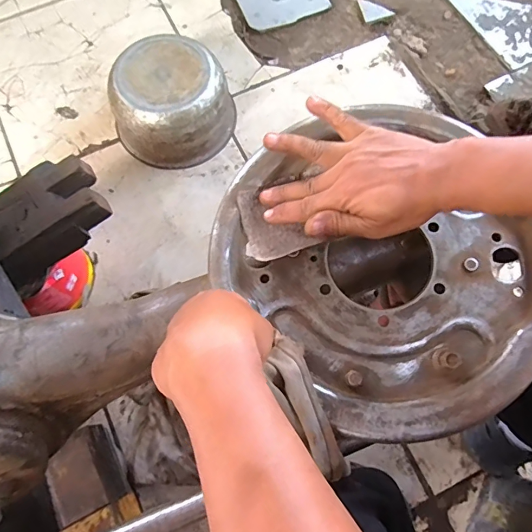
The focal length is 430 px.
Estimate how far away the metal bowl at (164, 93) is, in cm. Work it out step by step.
Endpoints: (171, 34), (171, 169)
Actual span ≈ 25.3 cm
Span in pixels = 169 - 34 = 135 px
Depth = focal length × actual span / span in pixels = 430 × 25.3 / 135 = 80.6 cm
